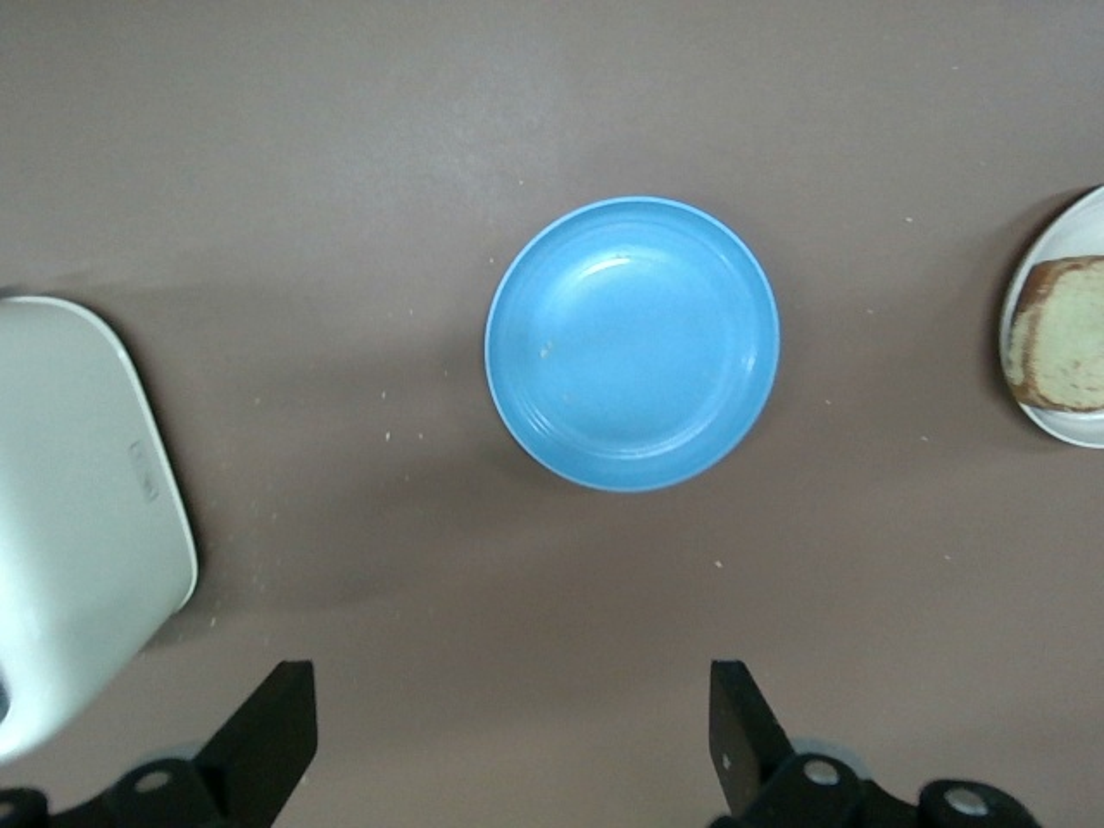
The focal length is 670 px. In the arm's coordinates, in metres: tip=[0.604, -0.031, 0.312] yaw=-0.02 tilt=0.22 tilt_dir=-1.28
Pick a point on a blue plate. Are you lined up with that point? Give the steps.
Blue plate: pixel (633, 319)
Going straight down, the gripper lands at: (510, 383)
Offset right in the picture ≈ 0.085 m
Offset up in the picture ≈ 0.039 m
Picture right, in the arm's axes = (cos(yaw), sin(yaw)) = (cos(-0.02), sin(-0.02)) = (1.000, -0.020)
Picture up, in the arm's axes = (-sin(yaw), cos(yaw)) = (0.020, 1.000)
Move = offset right · picture right + offset up · picture up = 0.085 · (1.000, -0.020) + 0.039 · (0.020, 1.000) = (0.086, 0.037) m
New position = tip + move = (0.604, -0.031) + (0.086, 0.037) = (0.690, 0.006) m
Distance to move = √(0.086² + 0.037²) = 0.094 m
Lined up (within 0.02 m)? 0.094 ≥ 0.02, so no
